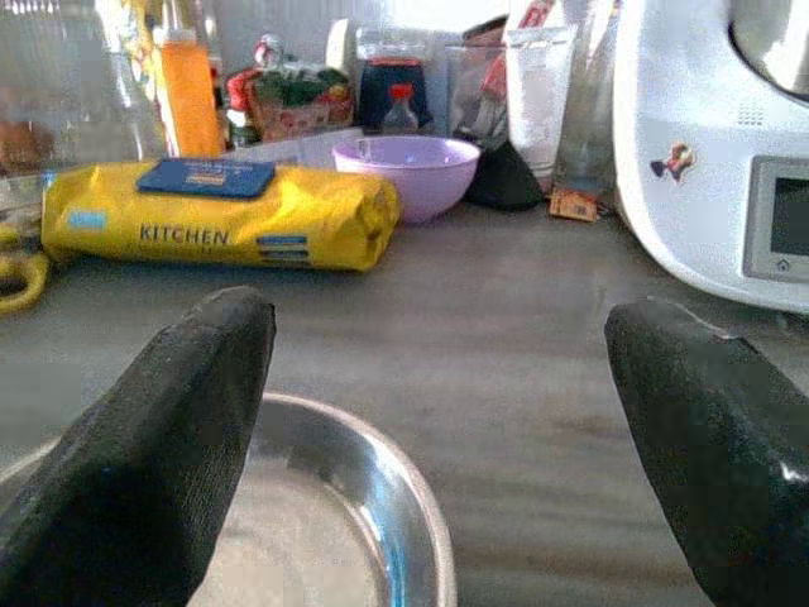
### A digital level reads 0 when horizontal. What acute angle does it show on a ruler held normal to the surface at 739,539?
Roughly 5 degrees

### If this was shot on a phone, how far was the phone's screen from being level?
Roughly 61 degrees

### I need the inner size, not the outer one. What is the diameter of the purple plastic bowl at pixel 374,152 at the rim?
Roughly 13 centimetres

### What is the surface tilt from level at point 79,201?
Roughly 29 degrees

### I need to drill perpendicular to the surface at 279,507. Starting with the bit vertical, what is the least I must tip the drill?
Roughly 10 degrees

